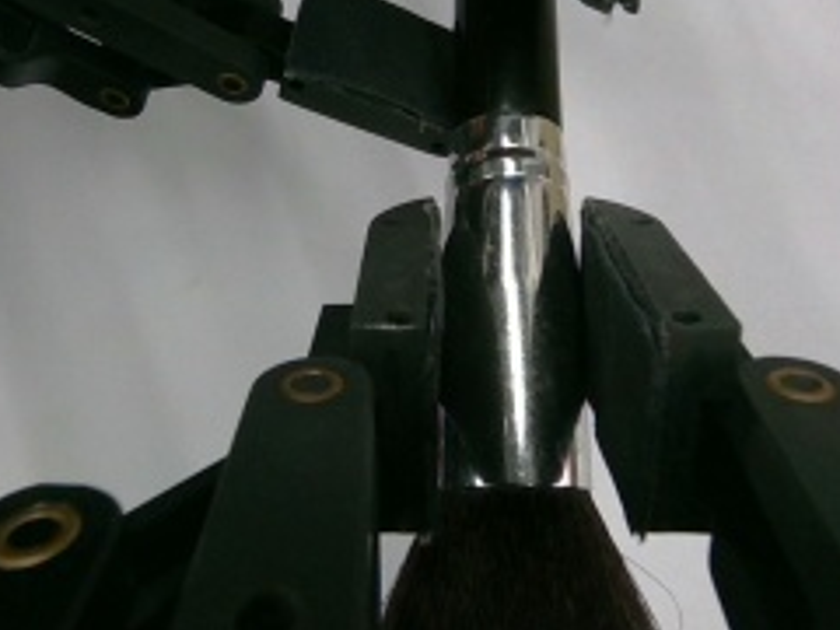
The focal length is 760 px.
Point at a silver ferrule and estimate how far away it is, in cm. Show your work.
Location: (512, 365)
Opposite edges: (512, 117), (512, 484)
Size in pixels = 484 - 117 = 367 px
Real size ≈ 4.1 cm
Depth = focal length * real size / size in pixels = 760 * 4.1 / 367 = 8.5 cm
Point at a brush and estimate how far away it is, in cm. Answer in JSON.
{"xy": [512, 572], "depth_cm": 6.9}
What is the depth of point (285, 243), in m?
0.21
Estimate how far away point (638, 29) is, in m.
0.21
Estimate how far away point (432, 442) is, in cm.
7.4
